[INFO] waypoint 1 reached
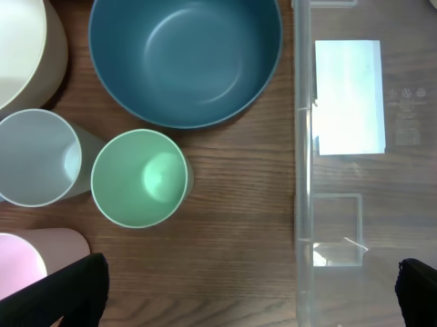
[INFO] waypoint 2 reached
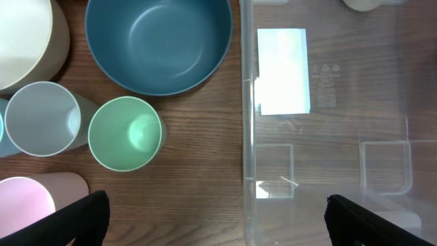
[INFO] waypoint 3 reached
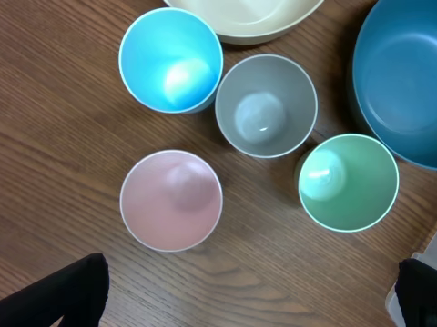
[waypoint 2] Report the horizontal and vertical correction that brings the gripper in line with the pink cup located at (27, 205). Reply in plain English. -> The sideways and vertical offset from the gripper's axis to the pink cup located at (27, 205) is 0.233 m to the left and 0.135 m down.
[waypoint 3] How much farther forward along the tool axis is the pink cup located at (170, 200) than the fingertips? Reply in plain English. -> The along-axis distance from the fingertips to the pink cup located at (170, 200) works out to 0.177 m.
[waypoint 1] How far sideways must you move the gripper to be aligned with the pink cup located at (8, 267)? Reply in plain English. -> To be in line with the pink cup located at (8, 267), the fingertips should slide 0.227 m to the left.
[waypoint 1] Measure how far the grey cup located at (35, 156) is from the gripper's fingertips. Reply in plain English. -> The separation between the fingertips and the grey cup located at (35, 156) measures 0.276 m.
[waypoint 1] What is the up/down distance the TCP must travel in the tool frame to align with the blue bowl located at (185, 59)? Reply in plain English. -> From the hand camera's perspective, the blue bowl located at (185, 59) is offset from the gripper centerline by 0.035 m up.
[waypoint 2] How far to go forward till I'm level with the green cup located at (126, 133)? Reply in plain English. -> Ignoring sideways offset, the green cup located at (126, 133) is ahead of the fingertips along the gripper's axis by 0.193 m.
